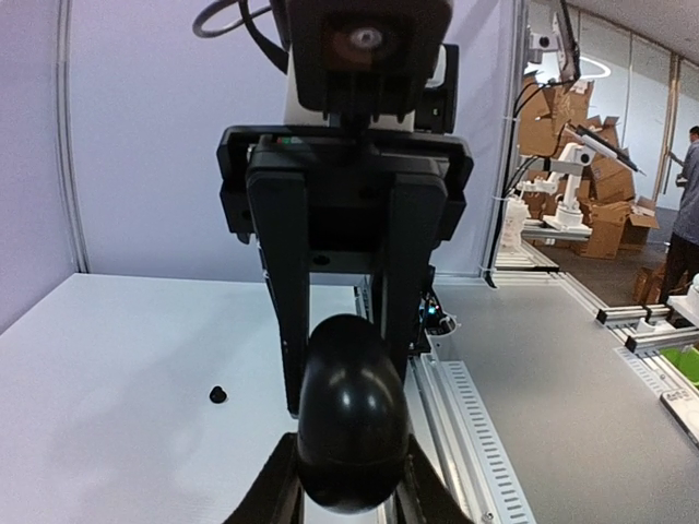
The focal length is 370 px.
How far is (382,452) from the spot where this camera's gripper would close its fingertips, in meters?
0.031

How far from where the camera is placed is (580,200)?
11.534 ft

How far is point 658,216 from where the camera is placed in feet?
11.876

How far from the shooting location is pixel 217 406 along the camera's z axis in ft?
1.470

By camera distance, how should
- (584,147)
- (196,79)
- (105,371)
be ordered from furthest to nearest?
1. (584,147)
2. (196,79)
3. (105,371)

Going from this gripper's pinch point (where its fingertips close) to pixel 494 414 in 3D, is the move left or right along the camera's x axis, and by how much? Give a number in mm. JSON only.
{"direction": "right", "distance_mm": 203}

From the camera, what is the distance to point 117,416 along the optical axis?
0.398 meters

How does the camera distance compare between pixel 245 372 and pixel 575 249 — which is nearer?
pixel 245 372

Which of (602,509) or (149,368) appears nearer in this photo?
(602,509)

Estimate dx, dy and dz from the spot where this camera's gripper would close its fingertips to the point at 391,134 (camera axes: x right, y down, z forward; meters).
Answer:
(0.017, -0.101, 0.048)

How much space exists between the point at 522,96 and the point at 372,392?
0.827 m

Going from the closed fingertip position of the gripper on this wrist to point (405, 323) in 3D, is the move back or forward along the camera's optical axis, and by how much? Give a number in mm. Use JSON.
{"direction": "forward", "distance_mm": 27}

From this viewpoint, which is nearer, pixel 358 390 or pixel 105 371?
pixel 358 390

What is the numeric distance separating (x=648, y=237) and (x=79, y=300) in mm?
5413

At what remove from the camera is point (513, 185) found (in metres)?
0.778

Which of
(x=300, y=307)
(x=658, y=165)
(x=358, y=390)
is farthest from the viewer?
(x=658, y=165)

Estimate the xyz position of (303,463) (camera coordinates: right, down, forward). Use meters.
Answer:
(-0.009, 0.043, 0.068)

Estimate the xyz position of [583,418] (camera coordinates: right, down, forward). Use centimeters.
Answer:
(34.5, 23.6, 42.7)

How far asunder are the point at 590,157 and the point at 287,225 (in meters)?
0.916

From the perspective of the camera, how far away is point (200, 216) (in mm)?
792

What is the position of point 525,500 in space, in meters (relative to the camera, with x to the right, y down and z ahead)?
(0.200, 0.273, 0.318)

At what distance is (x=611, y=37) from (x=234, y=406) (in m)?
5.175

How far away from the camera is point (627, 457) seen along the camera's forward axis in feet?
1.137

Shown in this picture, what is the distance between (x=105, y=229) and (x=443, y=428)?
0.862 metres

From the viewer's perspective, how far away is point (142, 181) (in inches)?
29.67

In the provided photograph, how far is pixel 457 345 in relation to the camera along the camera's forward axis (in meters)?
0.609

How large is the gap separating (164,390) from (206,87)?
0.591 meters
